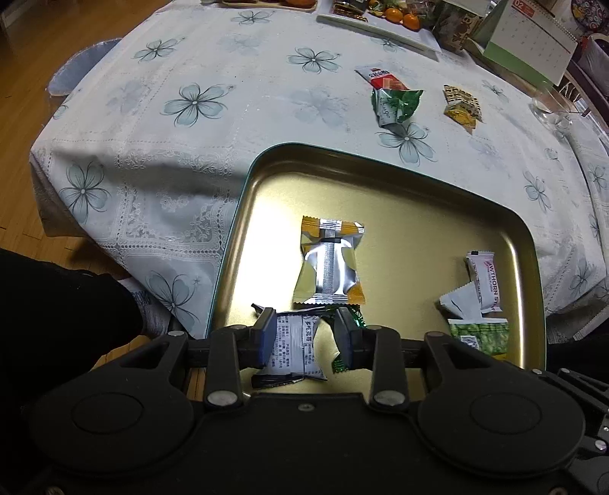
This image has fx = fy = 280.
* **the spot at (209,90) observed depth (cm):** 29.0
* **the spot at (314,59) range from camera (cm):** 34.5
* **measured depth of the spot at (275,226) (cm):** 23.0
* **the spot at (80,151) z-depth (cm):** 23.6
